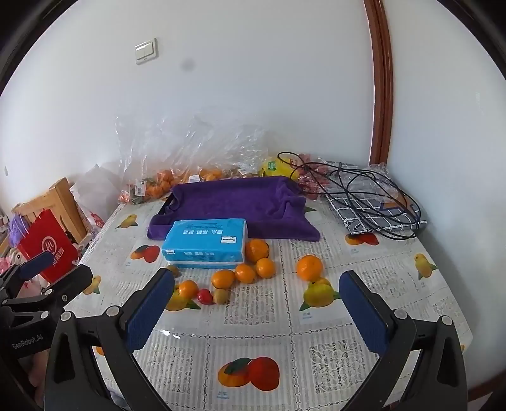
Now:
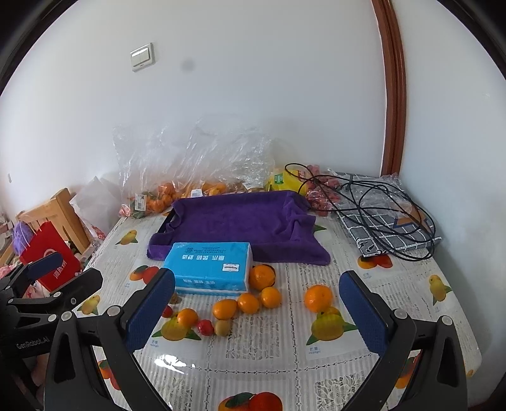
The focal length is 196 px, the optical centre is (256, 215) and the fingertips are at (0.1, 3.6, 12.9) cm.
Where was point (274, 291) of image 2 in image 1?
[268, 262]
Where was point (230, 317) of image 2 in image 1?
[228, 287]
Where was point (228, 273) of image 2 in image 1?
[226, 244]
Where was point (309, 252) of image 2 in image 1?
[300, 229]
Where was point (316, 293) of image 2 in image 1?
[307, 262]
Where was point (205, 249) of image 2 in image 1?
[205, 225]
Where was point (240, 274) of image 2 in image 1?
[237, 246]
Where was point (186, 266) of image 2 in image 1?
[187, 240]
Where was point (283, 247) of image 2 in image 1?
[276, 224]
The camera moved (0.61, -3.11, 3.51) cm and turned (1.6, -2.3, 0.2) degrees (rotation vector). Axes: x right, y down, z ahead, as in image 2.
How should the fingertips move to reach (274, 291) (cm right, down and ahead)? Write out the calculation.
In image 1: (268, 262)
Lens distortion: too large to triangulate
Depth by eye ≈ 29.0 cm
Right of the camera ≈ 2.7 cm
Down from the camera ≈ 12.0 cm
From the fingertips = (right, down, depth) − fingertips = (2.7, 12.0, 29.0) − (0.1, 3.6, 12.9) = (2.6, 8.4, 16.1) cm
If I closed now, would that point be between the fingertips? no
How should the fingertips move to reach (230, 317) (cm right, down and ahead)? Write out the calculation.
In image 1: (228, 287)
Lens distortion: too large to triangulate
Depth by eye ≈ 27.2 cm
Right of the camera ≈ -4.1 cm
Down from the camera ≈ 15.9 cm
From the fingertips = (right, down, depth) − fingertips = (-4.1, 15.9, 27.2) − (0.1, 3.6, 12.9) = (-4.2, 12.3, 14.3) cm
If I closed now, would that point be between the fingertips? no
